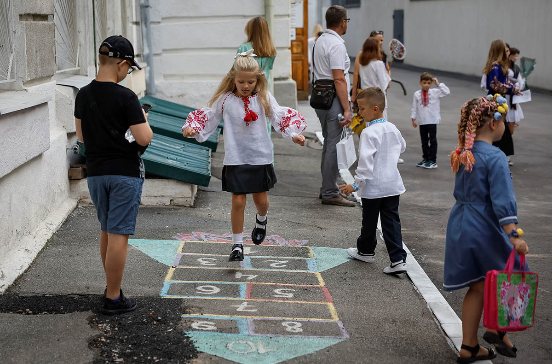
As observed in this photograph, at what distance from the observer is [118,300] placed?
4.20 metres

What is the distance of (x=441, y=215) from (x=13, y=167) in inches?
182

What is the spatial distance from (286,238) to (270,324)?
2087 mm

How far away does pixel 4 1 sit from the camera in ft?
17.9

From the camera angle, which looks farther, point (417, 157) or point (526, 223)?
point (417, 157)

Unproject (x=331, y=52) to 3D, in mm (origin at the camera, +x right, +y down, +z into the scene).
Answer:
(599, -1394, 7242)

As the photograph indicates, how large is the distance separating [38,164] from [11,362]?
2519 millimetres

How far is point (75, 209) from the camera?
6.66m

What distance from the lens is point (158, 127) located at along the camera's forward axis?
866cm

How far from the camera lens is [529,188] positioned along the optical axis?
29.3ft

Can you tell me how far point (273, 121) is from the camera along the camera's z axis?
5.30m

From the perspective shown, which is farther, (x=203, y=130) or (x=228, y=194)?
(x=228, y=194)

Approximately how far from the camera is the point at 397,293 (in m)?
4.89

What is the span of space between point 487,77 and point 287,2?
470cm

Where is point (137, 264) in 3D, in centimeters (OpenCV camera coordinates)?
(-108, 64, 523)

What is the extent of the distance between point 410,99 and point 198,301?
53.8 feet

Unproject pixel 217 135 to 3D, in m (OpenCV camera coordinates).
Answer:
(-0.86, -0.68, 9.93)

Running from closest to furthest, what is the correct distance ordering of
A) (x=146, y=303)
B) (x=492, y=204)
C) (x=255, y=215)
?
(x=492, y=204), (x=146, y=303), (x=255, y=215)

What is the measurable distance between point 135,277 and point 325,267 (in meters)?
1.52

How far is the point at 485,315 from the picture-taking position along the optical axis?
3.60 metres

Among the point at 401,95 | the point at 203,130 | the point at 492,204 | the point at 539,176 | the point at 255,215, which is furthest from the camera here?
the point at 401,95

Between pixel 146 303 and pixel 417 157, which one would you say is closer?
pixel 146 303

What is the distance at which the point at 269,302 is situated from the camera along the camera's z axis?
4555mm
